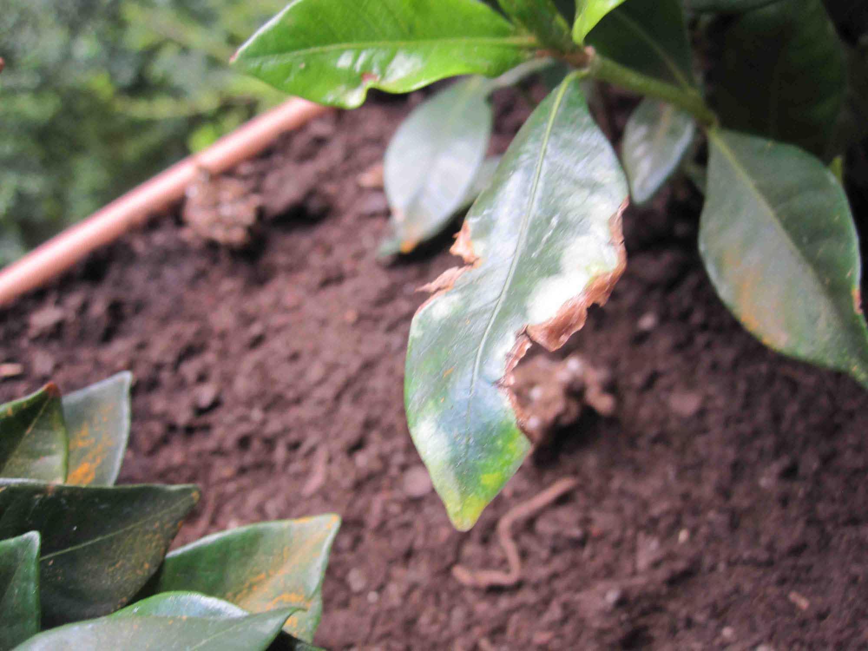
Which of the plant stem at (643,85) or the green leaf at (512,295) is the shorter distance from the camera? green leaf
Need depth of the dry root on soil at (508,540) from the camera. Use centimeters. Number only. 21.7
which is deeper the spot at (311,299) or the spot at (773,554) spot at (311,299)
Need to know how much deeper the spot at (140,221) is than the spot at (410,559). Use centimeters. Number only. 6.8
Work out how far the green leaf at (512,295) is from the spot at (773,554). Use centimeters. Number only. 9.2
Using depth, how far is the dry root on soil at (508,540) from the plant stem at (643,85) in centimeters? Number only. 10.8
